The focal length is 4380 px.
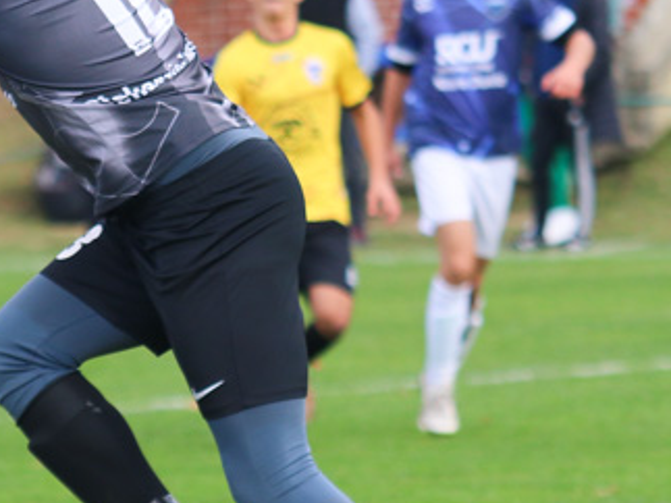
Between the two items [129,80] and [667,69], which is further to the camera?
[667,69]

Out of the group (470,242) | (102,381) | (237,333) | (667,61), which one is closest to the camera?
(237,333)

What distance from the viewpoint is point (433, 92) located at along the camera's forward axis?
802 inches

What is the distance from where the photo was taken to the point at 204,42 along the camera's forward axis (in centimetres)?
4488

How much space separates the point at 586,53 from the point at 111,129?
1133 centimetres

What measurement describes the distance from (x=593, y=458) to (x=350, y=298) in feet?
4.96

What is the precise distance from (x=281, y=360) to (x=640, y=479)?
801 centimetres

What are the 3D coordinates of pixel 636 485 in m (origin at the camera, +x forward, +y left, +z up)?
(16.97, -1.16, -0.90)

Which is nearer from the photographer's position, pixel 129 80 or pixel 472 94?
pixel 129 80

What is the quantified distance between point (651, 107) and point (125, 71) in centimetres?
3144

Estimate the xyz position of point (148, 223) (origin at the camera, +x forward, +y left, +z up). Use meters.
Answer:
(9.62, 0.41, 0.06)

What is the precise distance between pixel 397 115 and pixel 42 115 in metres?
11.6

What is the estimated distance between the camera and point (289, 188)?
9.73 m

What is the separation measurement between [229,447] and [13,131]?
35.0 metres

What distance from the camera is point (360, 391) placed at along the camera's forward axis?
22.8 m

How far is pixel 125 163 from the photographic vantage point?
375 inches

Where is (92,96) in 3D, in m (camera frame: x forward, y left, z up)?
(9.46, 0.53, 0.33)

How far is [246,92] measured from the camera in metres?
19.9

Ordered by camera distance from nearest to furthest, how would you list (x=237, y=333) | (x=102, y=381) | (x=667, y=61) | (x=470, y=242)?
1. (x=237, y=333)
2. (x=470, y=242)
3. (x=102, y=381)
4. (x=667, y=61)

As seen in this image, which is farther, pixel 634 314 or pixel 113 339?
pixel 634 314

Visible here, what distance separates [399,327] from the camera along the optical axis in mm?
28286

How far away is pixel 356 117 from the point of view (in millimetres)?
20849

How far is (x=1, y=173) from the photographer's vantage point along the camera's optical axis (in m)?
43.1
